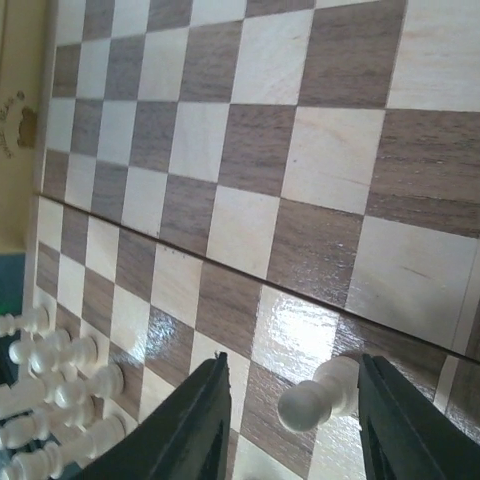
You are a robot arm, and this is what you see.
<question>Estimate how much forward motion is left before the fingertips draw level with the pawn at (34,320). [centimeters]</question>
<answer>11.6</answer>
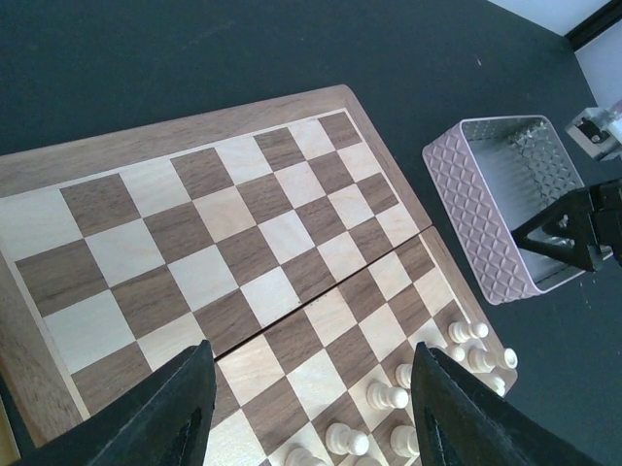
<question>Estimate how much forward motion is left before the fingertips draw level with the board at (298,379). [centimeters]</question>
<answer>9.3</answer>
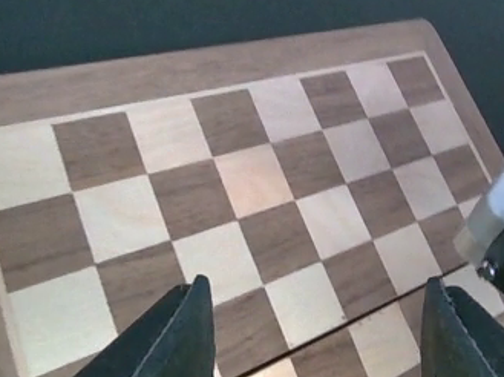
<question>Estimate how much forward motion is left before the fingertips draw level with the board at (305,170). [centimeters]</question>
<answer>17.4</answer>
